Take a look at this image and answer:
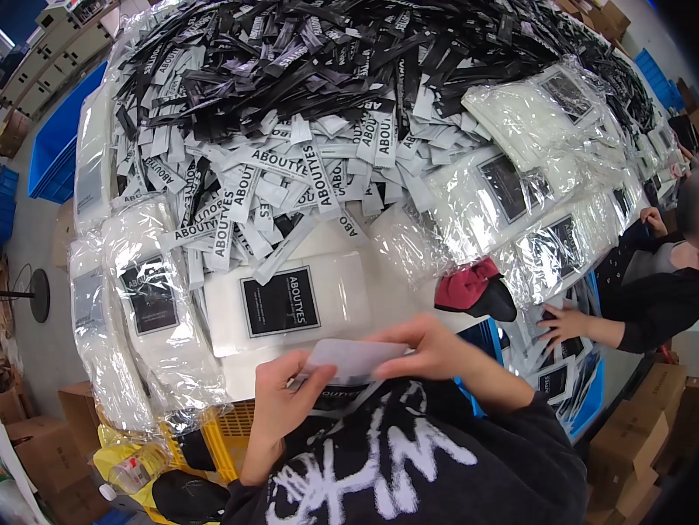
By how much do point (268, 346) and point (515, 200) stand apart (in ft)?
1.28

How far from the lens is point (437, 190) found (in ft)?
1.05

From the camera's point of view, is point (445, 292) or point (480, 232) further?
point (445, 292)

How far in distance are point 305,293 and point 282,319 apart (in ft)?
0.16

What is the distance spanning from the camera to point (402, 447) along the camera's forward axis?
22.6 cm

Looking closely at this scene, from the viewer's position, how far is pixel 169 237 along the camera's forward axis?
0.947 feet

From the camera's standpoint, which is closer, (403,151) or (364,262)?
(403,151)

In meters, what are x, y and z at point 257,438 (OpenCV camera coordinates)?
(-0.100, 0.200, 0.244)

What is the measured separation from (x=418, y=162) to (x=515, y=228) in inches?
6.06

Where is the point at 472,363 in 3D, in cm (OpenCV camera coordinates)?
(13.5, 10.9, 25.6)

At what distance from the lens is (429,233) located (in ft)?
1.08

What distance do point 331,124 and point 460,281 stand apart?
260mm

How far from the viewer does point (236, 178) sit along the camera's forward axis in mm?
302

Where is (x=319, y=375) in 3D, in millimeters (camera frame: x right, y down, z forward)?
(-27, 107, 238)

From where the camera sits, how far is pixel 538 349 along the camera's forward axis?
1.619 feet

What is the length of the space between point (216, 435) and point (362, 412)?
1.083 feet

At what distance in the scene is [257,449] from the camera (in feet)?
0.80

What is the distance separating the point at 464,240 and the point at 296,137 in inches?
9.33

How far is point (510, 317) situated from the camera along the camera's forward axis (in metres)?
0.34

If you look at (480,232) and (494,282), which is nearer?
(480,232)

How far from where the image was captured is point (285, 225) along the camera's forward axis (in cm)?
37.2
